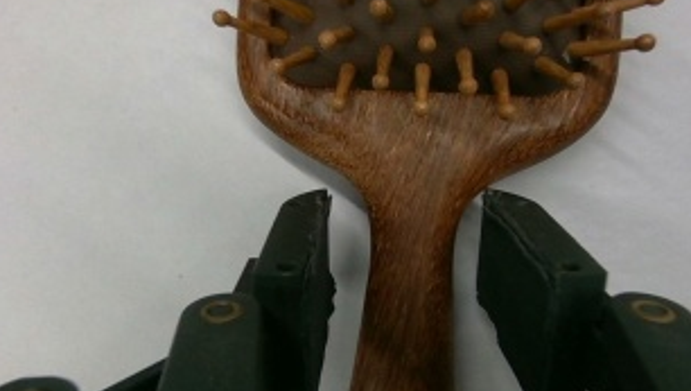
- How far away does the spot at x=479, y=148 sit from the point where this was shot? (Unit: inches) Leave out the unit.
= 3.4
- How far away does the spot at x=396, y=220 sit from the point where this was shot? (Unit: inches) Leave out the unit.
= 3.7
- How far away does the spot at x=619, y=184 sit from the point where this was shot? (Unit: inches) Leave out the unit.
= 4.3
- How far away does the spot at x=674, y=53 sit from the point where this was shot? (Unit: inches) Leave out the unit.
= 4.4
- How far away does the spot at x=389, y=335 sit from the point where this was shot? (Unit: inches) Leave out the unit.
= 3.8
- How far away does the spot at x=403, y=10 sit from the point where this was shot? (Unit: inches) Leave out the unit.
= 3.3
